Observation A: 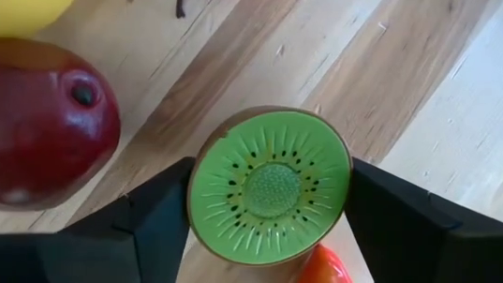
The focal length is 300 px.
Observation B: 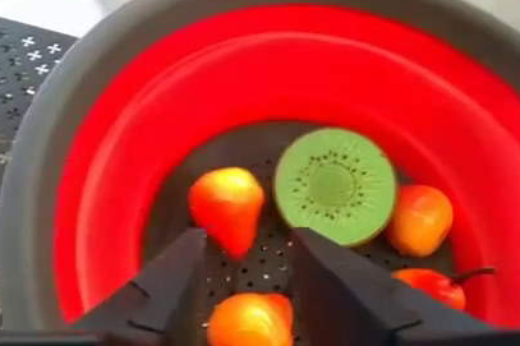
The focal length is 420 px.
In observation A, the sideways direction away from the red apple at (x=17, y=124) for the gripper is right.
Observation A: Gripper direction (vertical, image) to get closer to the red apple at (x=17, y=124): up.
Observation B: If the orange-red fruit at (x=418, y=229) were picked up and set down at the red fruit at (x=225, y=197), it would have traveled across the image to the left.
